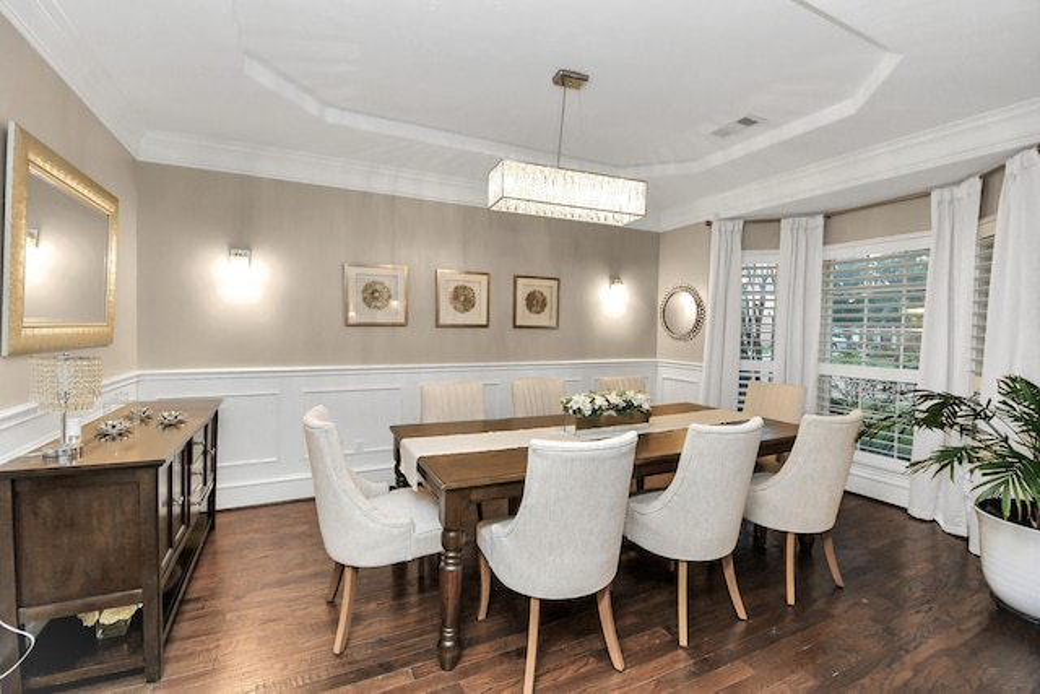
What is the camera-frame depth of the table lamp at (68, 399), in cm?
180.3
